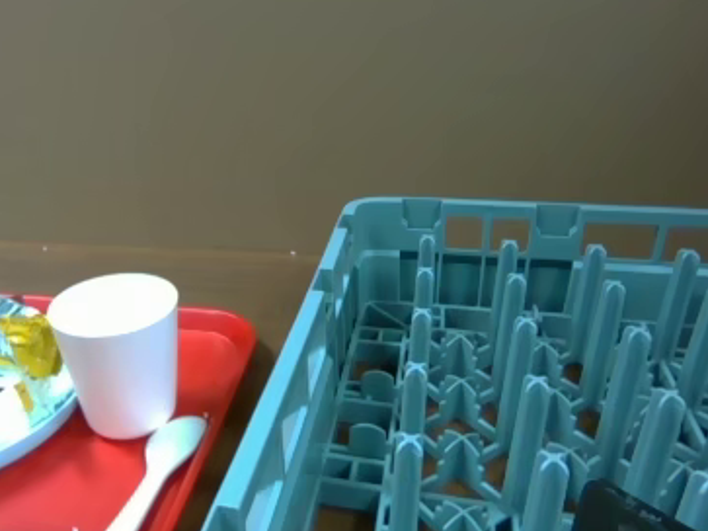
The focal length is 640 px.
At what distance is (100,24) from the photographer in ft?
1.858

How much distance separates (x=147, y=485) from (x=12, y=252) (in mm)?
426

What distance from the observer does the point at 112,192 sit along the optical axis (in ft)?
2.087

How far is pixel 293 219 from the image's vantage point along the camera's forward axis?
0.634 m

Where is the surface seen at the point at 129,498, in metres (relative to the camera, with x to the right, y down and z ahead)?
(-0.119, 0.124, 0.320)

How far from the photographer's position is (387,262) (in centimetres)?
45.5

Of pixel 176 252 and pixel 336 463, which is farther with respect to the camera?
pixel 176 252

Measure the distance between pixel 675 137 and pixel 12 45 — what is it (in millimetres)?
612

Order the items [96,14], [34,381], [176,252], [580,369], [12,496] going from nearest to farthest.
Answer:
1. [12,496]
2. [34,381]
3. [580,369]
4. [96,14]
5. [176,252]

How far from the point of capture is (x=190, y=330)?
48.9 cm

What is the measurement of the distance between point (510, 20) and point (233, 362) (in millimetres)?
360

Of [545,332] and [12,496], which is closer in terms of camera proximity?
[12,496]

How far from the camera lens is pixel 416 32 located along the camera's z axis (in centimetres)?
55.5

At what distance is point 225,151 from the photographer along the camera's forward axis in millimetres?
609

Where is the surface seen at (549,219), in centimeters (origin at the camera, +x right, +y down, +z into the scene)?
(12.8, -3.0, 44.3)

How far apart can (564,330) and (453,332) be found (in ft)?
0.248

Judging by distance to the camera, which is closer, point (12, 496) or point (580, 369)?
point (12, 496)

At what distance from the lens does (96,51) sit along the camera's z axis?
22.74 inches

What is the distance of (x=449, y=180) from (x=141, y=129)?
0.990 ft

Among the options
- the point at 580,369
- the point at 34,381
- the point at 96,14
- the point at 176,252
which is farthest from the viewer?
the point at 176,252

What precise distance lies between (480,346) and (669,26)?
0.313 metres

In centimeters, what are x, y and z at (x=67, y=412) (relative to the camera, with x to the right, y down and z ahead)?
(-17.6, 9.0, 36.7)

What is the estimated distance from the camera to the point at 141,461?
0.353m
